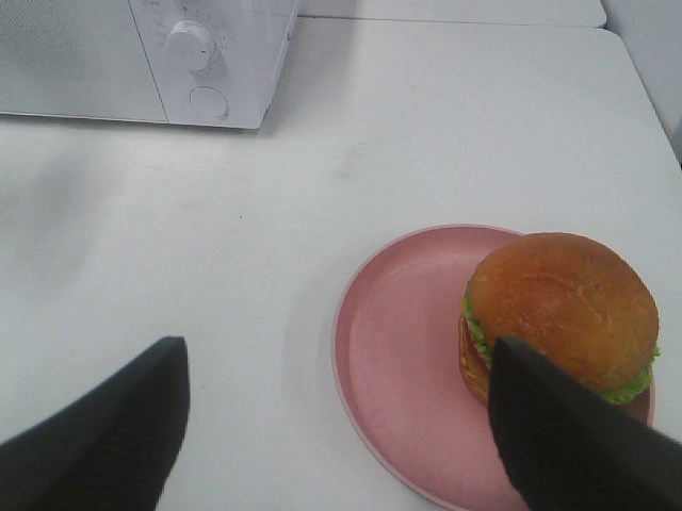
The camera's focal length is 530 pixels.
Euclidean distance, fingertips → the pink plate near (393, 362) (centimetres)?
25.7 cm.
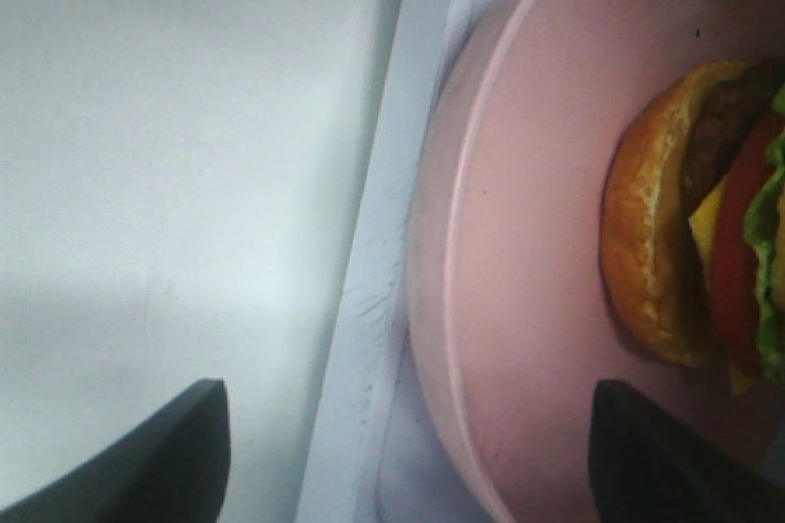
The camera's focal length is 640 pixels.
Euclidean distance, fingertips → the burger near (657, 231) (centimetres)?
11.3 cm.
